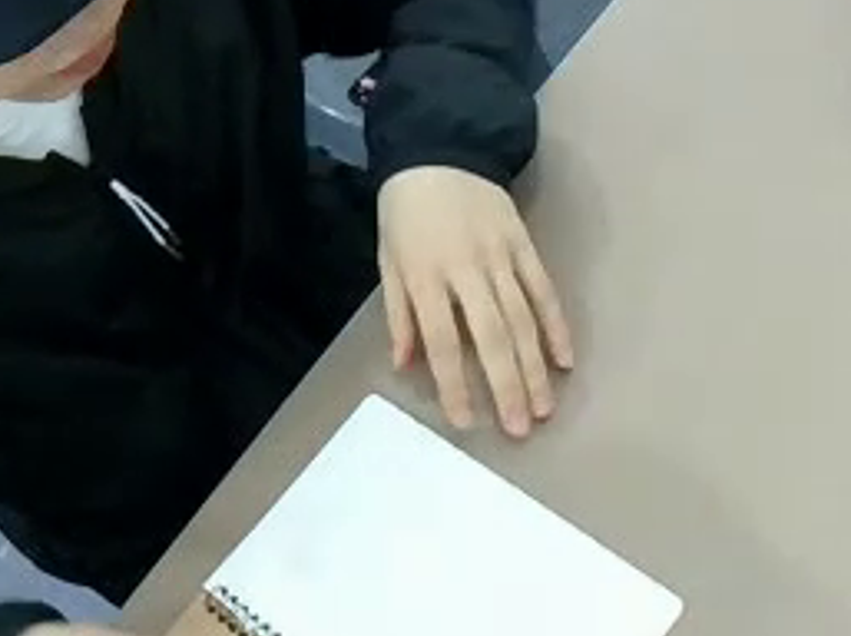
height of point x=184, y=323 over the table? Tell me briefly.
Point x=184, y=323 is 18 mm above the table.
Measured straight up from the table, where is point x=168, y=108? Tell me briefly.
Relative to the table, the height of point x=168, y=108 is 126 mm.
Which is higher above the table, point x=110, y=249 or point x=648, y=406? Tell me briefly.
The one that's higher is point x=110, y=249.
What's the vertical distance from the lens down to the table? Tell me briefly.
The camera is 541 mm above the table.
